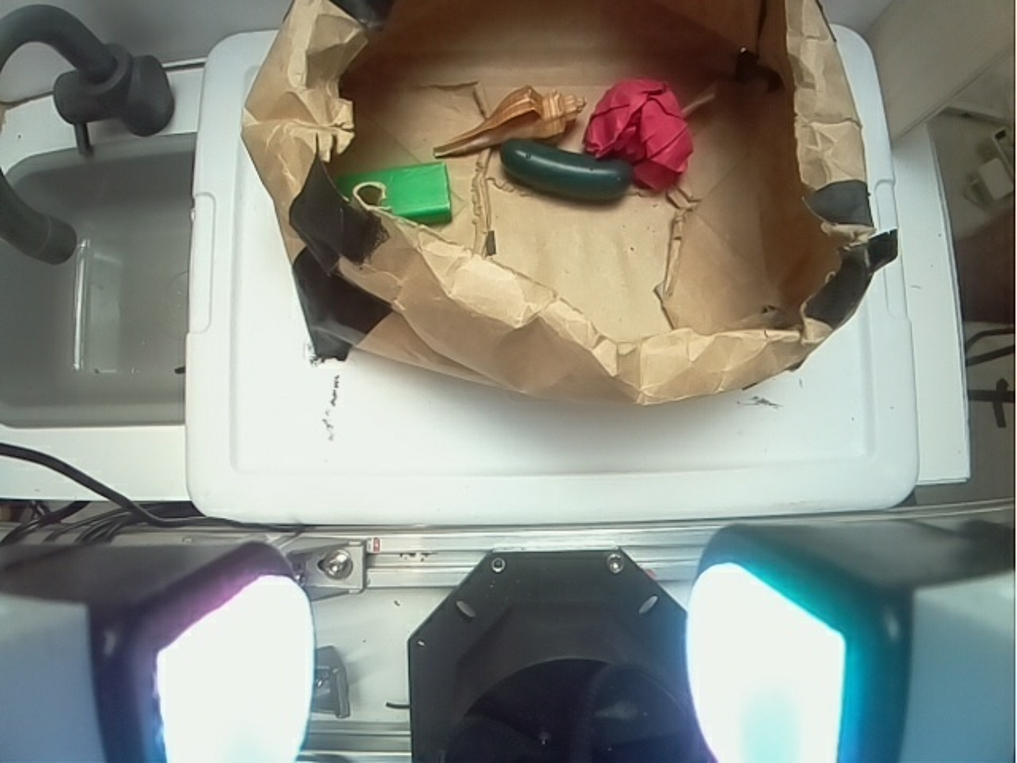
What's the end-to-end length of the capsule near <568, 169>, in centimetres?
7.2 centimetres.
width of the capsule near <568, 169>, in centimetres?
2.5 centimetres.
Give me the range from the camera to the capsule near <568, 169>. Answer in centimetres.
28.3 centimetres.
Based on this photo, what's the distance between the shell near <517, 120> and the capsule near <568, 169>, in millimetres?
39 millimetres.
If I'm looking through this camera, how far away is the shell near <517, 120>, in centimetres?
28.4 centimetres.
